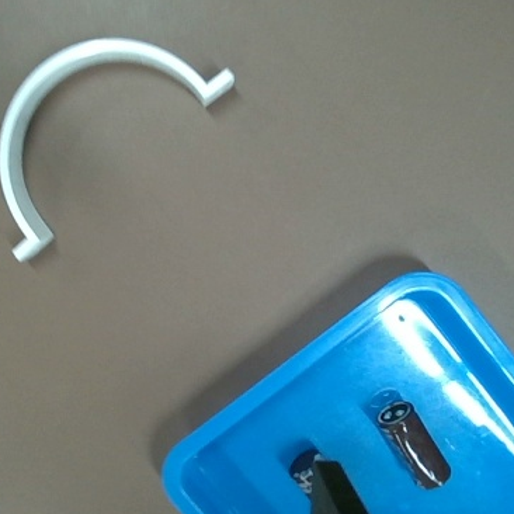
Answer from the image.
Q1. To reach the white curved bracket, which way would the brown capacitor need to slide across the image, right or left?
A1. Left.

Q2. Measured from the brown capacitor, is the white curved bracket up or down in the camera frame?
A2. Up.

